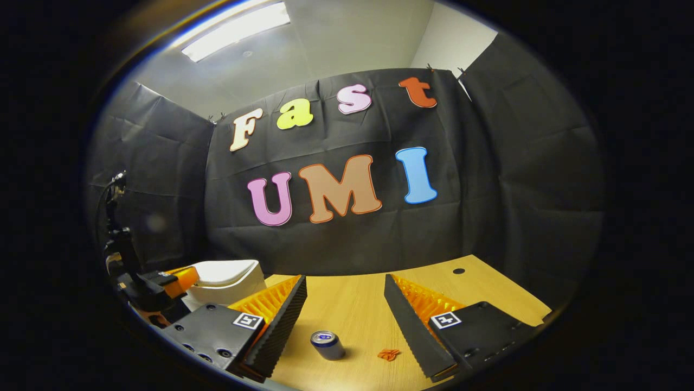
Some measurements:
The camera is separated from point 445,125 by 713 mm.
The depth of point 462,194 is 722 mm.
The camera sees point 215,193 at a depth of 951 mm.
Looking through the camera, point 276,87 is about 1280 mm away.
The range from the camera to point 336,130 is 838 mm.
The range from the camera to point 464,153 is 700 mm.
